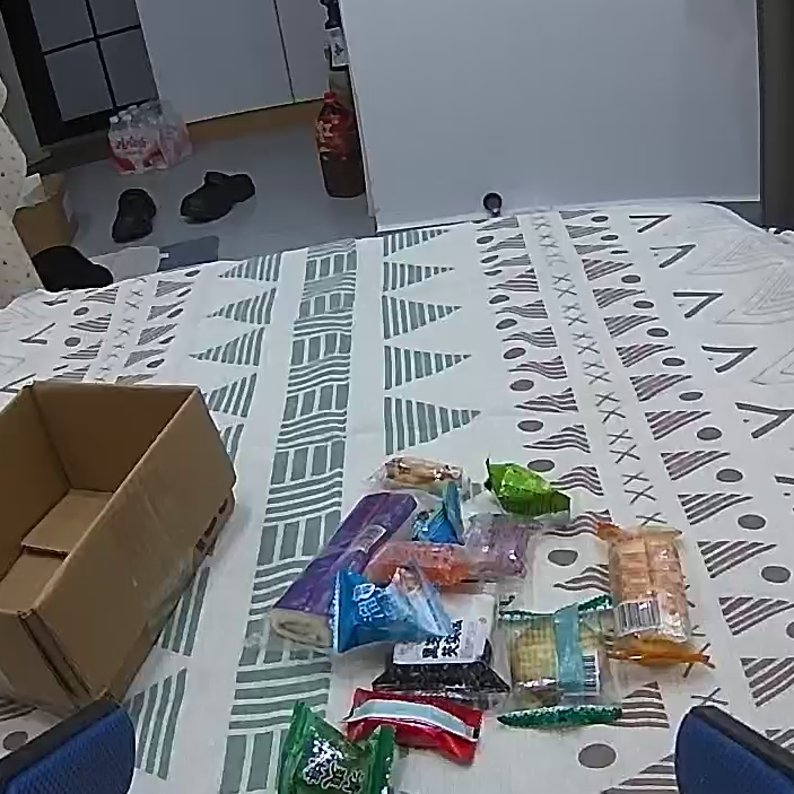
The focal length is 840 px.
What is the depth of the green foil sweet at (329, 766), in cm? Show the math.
Actual size: about 5.5 cm
Endpoints: (280, 753), (390, 783)
Size in pixels = sqrt((390 - 280)^2 + (783 - 753)^2) = 114 px
Distance = focal length * actual size / size in pixels = 840 * 5.5 / 114 = 40.5 cm
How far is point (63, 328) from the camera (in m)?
0.86
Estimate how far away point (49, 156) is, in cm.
305.2
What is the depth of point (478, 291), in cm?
75.6
